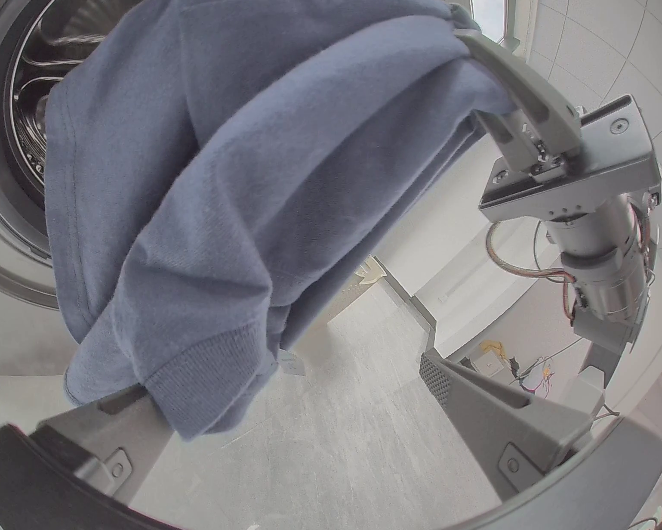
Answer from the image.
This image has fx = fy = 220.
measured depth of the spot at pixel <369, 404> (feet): 3
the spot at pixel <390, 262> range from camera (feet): 8
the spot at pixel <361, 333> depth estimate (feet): 4
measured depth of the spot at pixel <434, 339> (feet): 6
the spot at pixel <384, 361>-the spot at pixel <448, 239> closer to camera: spot at pixel <384, 361>
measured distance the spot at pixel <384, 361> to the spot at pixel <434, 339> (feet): 3
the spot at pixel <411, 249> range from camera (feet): 8
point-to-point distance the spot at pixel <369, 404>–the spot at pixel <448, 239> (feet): 6
